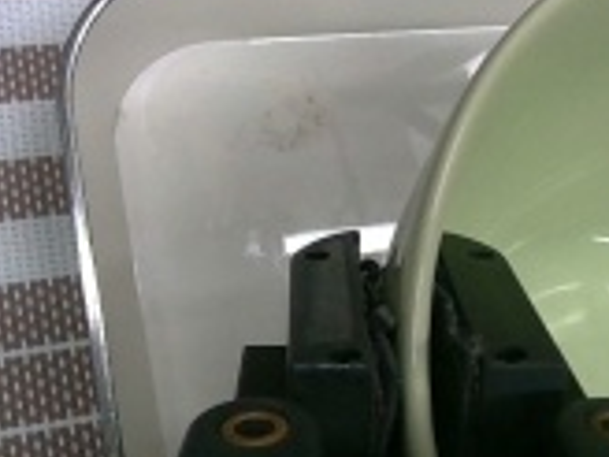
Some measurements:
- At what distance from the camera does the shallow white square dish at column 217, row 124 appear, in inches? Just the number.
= 6.0
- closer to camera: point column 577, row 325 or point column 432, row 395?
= point column 432, row 395
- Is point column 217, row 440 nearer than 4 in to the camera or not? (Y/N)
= Y
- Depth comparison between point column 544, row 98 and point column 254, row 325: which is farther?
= point column 254, row 325
